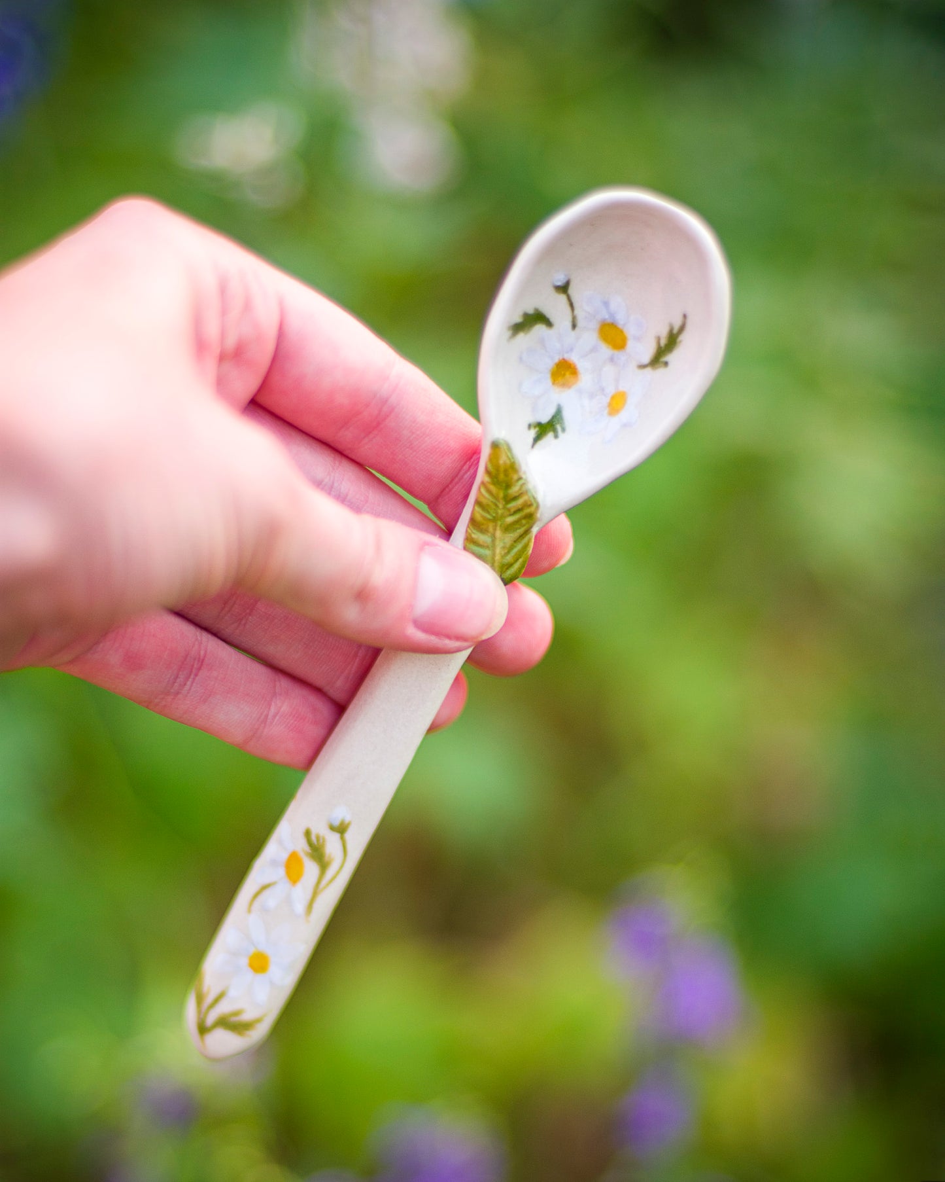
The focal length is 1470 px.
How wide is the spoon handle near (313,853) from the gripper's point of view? Roughly 15 millimetres.
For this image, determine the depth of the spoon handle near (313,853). Roughly 252 millimetres.
